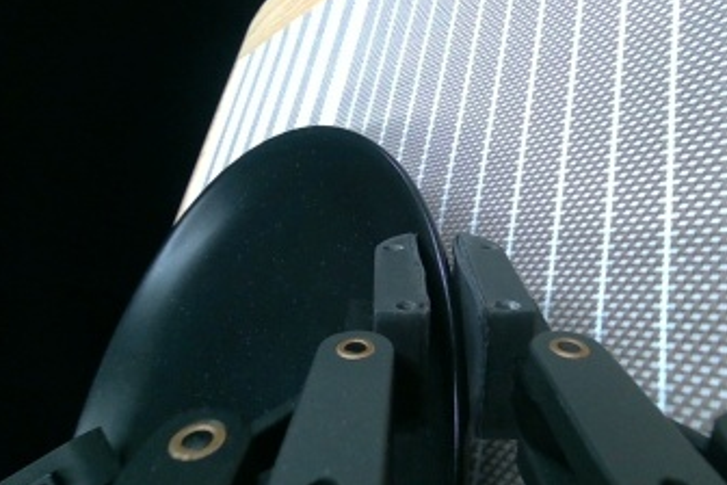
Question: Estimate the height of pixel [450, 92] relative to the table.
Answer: Its height is 0.0 cm.

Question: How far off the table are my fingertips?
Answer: The drop is 1.9 cm.

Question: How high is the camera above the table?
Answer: The camera is at 10.1 cm.

